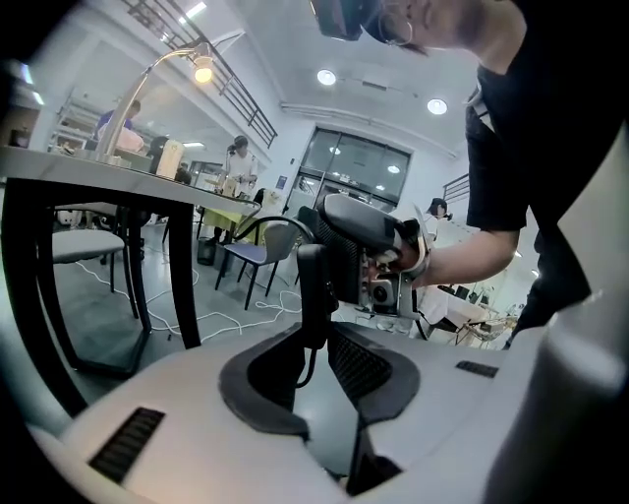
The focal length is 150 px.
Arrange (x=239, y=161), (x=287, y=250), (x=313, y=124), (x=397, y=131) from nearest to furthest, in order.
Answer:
(x=287, y=250) < (x=239, y=161) < (x=397, y=131) < (x=313, y=124)

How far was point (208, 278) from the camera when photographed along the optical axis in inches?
50.02

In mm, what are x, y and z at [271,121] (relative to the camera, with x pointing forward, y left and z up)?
(3906, 1457, 4386)

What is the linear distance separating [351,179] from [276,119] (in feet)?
11.14

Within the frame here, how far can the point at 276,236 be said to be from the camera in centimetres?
96.3

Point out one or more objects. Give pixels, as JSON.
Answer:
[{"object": "long white table", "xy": [119, 182]}]

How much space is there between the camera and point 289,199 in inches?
190.63

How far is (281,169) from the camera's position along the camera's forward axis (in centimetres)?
448.6

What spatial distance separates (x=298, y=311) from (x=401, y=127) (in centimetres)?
572.9

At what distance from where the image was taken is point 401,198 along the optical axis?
13.197 feet

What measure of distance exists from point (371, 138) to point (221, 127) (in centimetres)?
445.2

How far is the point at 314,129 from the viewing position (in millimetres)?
4302

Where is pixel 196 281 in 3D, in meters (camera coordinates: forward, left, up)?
(1.135, 1.088, -0.254)

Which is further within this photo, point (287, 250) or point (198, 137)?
point (198, 137)

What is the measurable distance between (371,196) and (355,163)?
1.24 metres

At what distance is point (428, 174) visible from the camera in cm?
376.3

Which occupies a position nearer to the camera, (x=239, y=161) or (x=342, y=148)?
(x=239, y=161)

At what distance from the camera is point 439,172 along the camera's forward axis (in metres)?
3.66
